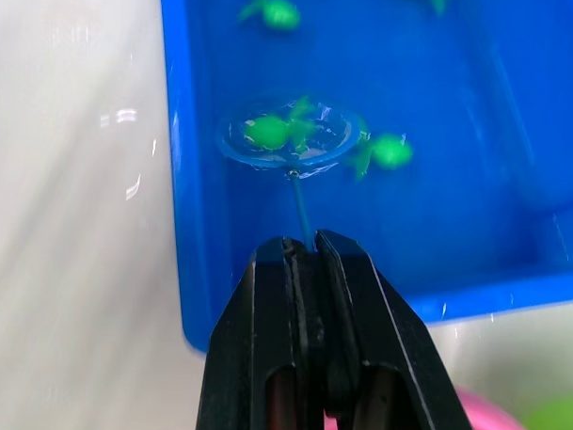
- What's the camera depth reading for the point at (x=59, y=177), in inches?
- 8.6 inches
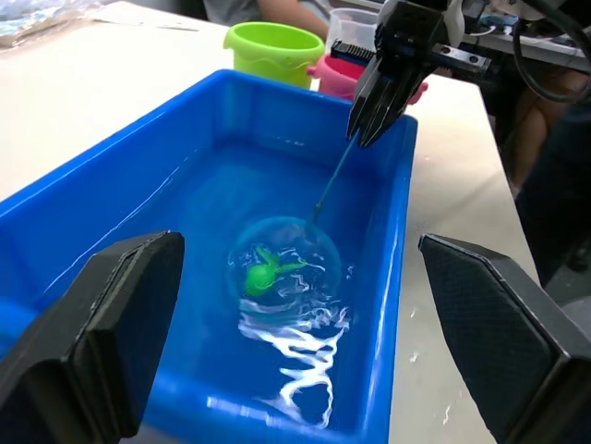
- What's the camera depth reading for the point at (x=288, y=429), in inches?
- 4.5 inches
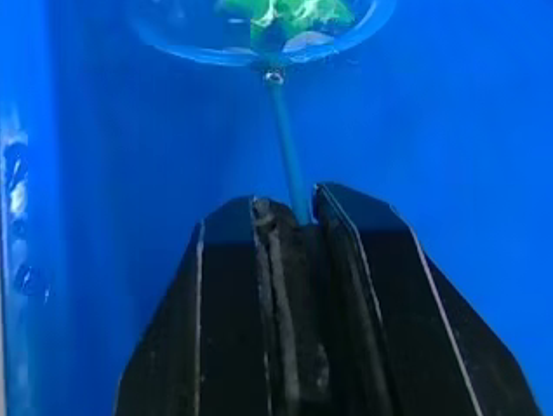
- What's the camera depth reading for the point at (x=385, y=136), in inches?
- 6.9 inches
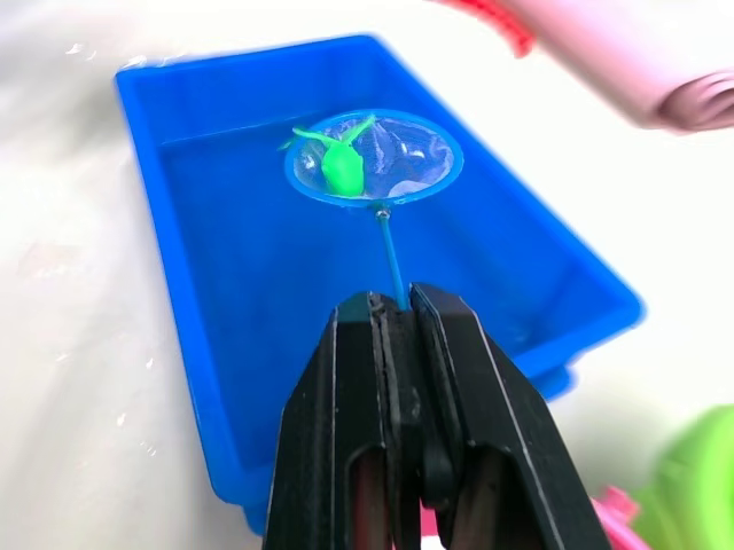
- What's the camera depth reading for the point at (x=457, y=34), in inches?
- 20.1 inches
